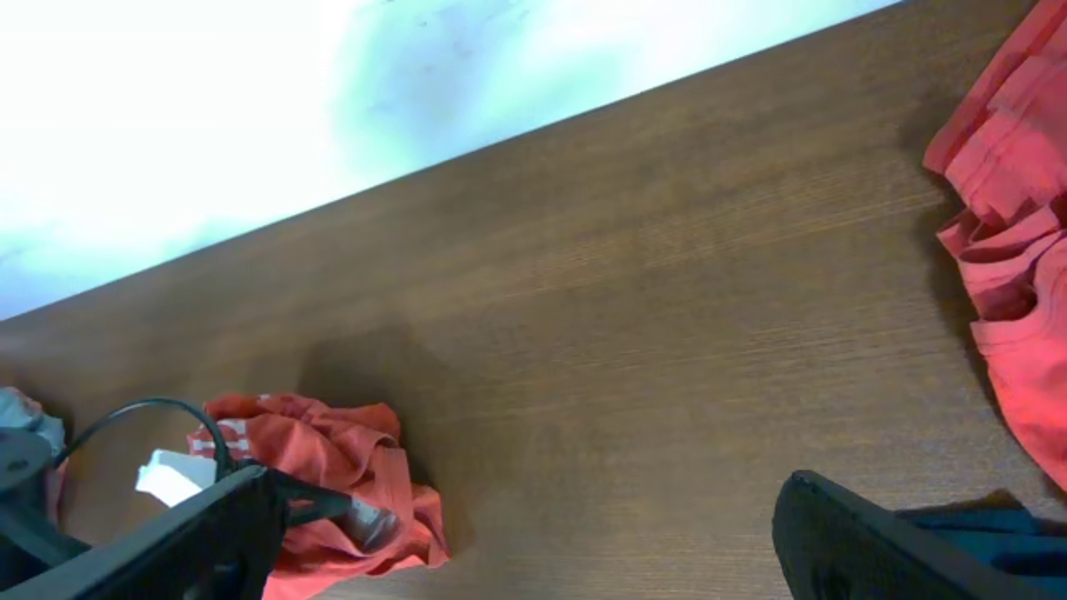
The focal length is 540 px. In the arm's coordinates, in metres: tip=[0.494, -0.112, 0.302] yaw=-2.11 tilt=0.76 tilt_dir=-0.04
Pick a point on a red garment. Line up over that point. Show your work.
Red garment: pixel (1009, 250)
Spot straight below the gripper: (719, 442)
Error right in the image ≈ 0.163 m
Error up in the image ≈ 0.107 m
Image right, in the arm's axes = (cos(yaw), sin(yaw)) = (cos(-2.11), sin(-2.11)) = (-0.513, -0.858)
Image up, in the arm's axes = (-sin(yaw), cos(yaw)) = (0.858, -0.513)
Move = error right * image right + error up * image up = 0.163 * (-0.513, -0.858) + 0.107 * (0.858, -0.513) = (0.008, -0.195) m
Goal = tip + move = (0.494, -0.112) + (0.008, -0.195) = (0.502, -0.307) m
Length of the move = sqrt(0.008^2 + (-0.195)^2) = 0.195 m
Lined up already (within 0.02 m)? 0.195 >= 0.02, so no
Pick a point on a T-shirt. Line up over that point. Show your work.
T-shirt: pixel (325, 467)
Spot straight below the gripper: (719, 442)
Error right in the image ≈ -0.280 m
Error up in the image ≈ -0.023 m
Image right, in the arm's axes = (cos(yaw), sin(yaw)) = (cos(-2.11), sin(-2.11)) = (-0.513, -0.858)
Image up, in the arm's axes = (-sin(yaw), cos(yaw)) = (0.858, -0.513)
Move = error right * image right + error up * image up = -0.280 * (-0.513, -0.858) + (-0.023) * (0.858, -0.513) = (0.124, 0.252) m
Goal = tip + move = (0.494, -0.112) + (0.124, 0.252) = (0.618, 0.140) m
Length of the move = sqrt(0.124^2 + 0.252^2) = 0.281 m
Lined up already (within 0.02 m)? 0.281 >= 0.02, so no
